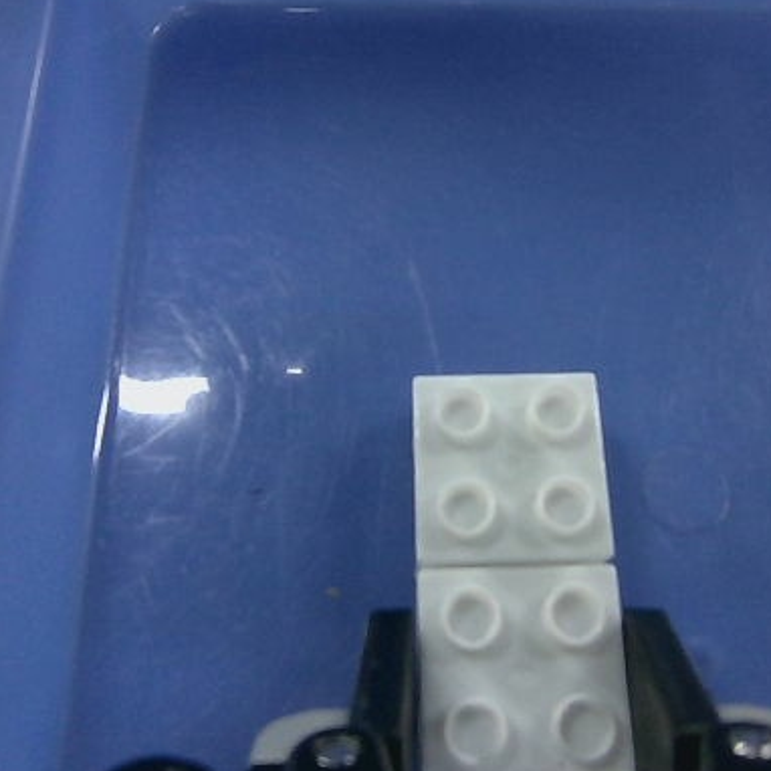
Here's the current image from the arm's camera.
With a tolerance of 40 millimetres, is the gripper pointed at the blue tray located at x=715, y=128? nope
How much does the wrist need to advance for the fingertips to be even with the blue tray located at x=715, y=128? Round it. roughly 6 centimetres
